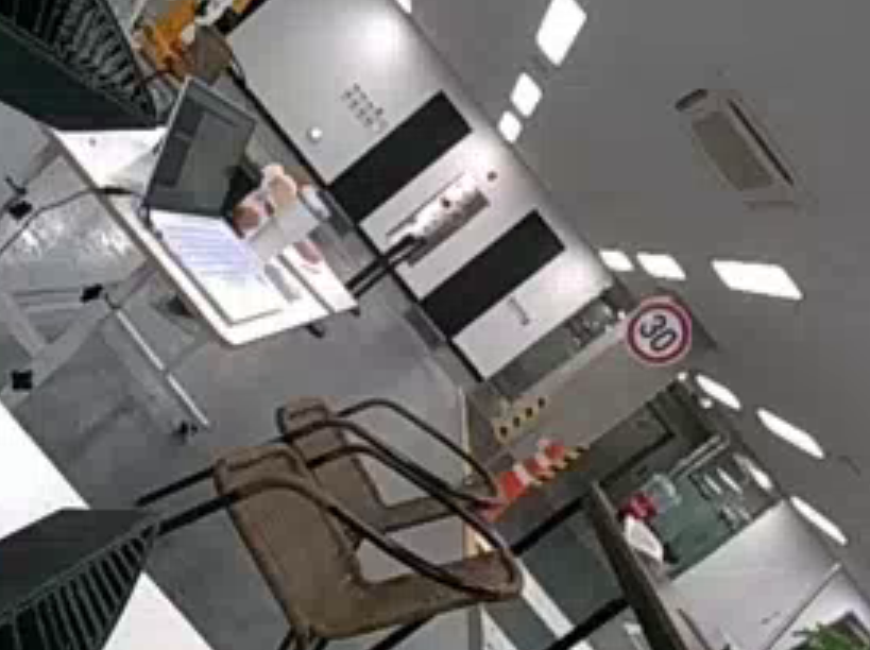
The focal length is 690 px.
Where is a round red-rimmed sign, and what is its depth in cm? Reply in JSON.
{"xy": [658, 332], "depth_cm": 479.0}
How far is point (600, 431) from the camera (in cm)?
802.2
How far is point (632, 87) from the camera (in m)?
4.783
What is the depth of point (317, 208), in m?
1.610
